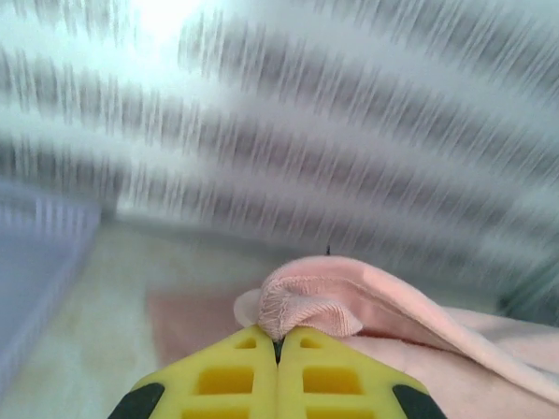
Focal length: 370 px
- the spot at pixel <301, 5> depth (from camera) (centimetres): 48.5
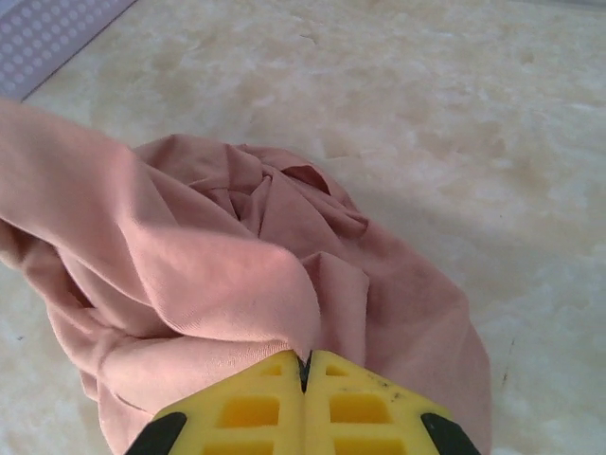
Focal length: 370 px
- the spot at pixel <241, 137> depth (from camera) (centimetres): 37.5
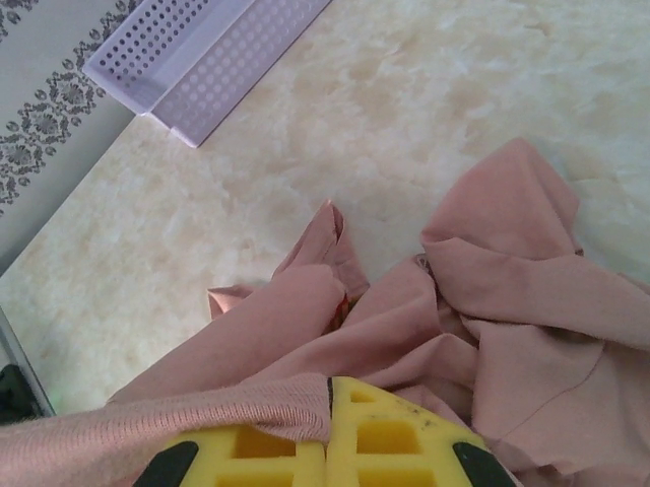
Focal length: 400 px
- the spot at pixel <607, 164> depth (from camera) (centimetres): 29.7
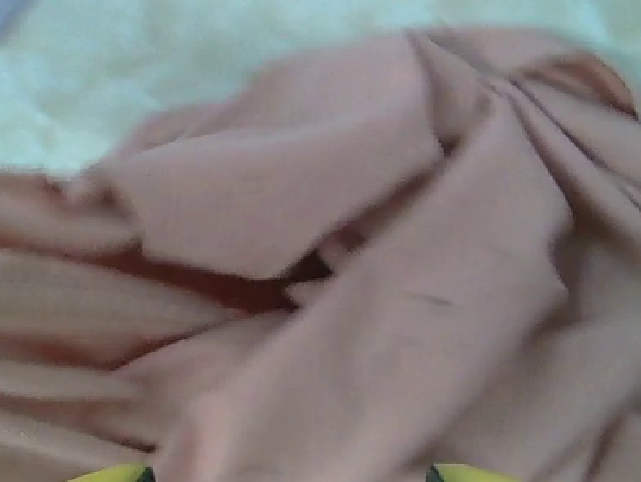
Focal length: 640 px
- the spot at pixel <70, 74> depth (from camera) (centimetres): 42.4
